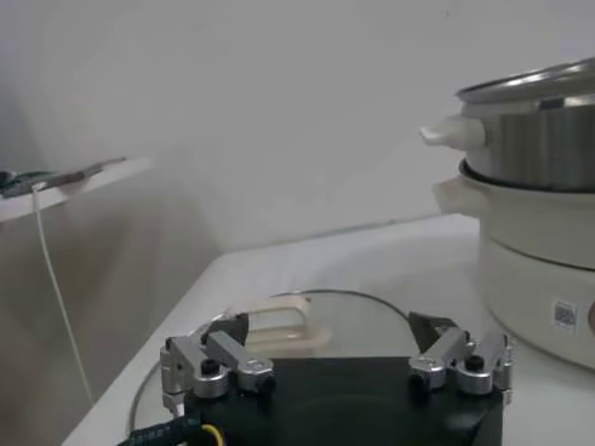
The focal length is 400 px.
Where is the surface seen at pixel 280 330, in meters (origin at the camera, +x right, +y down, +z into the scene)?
(-0.016, 0.102, 0.378)

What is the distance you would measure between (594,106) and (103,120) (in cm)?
74.2

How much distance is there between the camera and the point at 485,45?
616 millimetres

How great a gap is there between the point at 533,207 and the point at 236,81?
1.762 feet

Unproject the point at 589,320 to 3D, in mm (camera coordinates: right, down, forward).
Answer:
(206, 69, 272)

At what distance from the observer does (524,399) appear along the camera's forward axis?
0.286m

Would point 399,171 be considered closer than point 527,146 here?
No

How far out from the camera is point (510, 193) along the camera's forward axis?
295 mm

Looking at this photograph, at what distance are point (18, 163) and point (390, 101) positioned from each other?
28.01 inches

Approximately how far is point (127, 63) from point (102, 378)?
0.690 meters

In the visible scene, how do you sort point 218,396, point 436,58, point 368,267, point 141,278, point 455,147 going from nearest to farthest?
1. point 218,396
2. point 455,147
3. point 368,267
4. point 436,58
5. point 141,278

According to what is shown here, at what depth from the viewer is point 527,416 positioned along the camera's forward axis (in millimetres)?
272

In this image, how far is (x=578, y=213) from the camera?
0.257 metres

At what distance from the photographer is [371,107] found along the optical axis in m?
0.668

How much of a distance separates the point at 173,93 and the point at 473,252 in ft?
1.821

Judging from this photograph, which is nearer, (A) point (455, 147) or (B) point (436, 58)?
(A) point (455, 147)

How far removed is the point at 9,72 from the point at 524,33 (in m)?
0.881

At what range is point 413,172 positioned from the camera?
691 mm

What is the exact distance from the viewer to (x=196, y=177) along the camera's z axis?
74.5 centimetres

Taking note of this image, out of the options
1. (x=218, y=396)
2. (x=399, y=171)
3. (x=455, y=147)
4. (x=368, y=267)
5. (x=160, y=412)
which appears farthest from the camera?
(x=399, y=171)

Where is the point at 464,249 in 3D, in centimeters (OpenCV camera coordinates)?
(23.7, 3.7, 55.6)

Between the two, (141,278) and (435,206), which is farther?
(141,278)

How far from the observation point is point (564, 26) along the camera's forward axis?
0.593 m
